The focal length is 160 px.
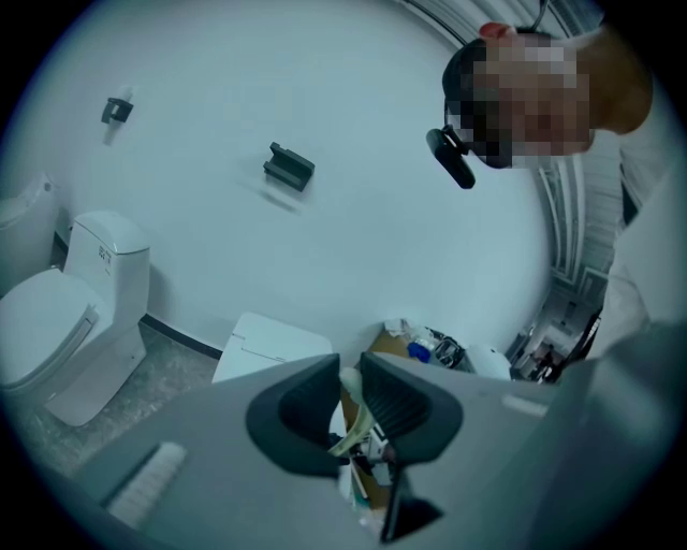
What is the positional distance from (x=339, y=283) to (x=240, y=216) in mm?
528

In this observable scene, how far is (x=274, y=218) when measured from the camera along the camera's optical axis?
23.98 inches

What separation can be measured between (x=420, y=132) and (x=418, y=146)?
8.2cm

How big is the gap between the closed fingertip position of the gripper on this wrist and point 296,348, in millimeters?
567

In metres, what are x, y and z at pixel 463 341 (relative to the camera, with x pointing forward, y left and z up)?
(1.245, -1.069, -0.610)

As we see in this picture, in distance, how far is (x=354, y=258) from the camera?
2.441 ft

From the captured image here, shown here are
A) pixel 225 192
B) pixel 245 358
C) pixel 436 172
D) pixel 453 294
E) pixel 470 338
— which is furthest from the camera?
pixel 470 338

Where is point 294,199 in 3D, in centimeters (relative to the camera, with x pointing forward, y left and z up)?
(60.3, 21.5, 31.0)

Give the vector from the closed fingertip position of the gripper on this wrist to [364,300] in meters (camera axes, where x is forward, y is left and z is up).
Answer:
(0.723, -0.081, -0.078)

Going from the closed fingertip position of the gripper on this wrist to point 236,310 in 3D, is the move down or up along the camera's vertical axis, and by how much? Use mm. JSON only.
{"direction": "down", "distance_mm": 124}

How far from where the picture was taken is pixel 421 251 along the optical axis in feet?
2.648

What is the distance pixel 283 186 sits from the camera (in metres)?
0.575

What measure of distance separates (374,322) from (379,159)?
836mm

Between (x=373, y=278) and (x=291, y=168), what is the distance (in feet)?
1.998

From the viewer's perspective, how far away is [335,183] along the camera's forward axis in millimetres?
613

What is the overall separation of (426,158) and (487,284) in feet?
3.482

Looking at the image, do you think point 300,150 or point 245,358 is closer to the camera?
point 245,358

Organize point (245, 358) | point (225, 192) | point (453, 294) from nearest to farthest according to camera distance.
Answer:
point (245, 358) < point (225, 192) < point (453, 294)

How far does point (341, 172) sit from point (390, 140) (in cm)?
28.1

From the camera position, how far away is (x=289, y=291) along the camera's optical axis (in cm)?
72.9

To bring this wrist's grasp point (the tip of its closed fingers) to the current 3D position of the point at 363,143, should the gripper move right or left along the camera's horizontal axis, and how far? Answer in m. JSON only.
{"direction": "right", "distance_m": 0.059}

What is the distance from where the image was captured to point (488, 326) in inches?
51.31

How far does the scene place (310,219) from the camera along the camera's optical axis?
645 mm

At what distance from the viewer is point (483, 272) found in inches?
39.04

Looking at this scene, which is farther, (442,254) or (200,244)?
(442,254)

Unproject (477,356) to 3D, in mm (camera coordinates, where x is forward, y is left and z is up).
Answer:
(584, -603, -377)

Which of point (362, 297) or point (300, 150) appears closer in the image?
point (300, 150)
